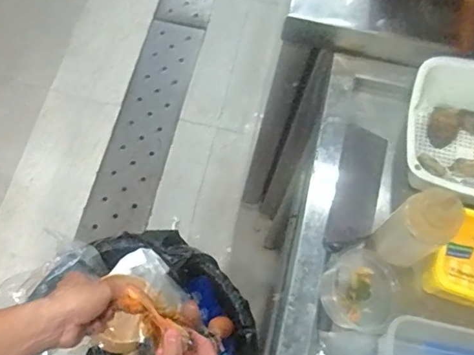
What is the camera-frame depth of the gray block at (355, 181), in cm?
71.2
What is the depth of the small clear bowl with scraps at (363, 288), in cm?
64.7
